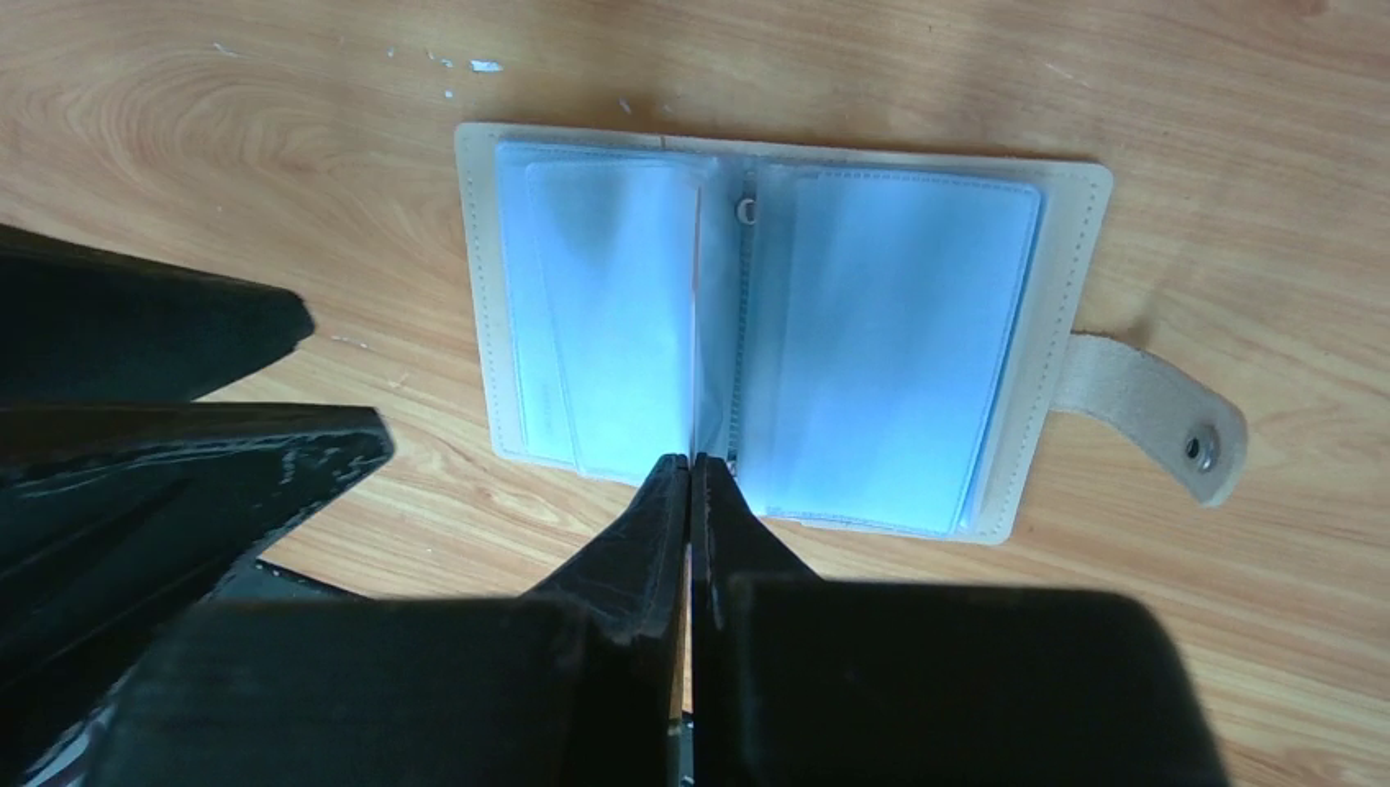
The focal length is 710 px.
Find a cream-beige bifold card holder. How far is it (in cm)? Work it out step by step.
Position in the image: (779, 307)
Edge pixels: (475, 316), (1162, 361)
Size in the image = sqrt((1162 - 475)^2 + (361 - 316)^2) = 688 px
Real size ≈ 18.2 cm
Distance from the camera = focal length * real size / size in the image = 710 * 18.2 / 688 = 18.8 cm
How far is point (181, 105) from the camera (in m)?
0.204
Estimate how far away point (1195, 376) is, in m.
0.171
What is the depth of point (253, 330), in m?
0.146
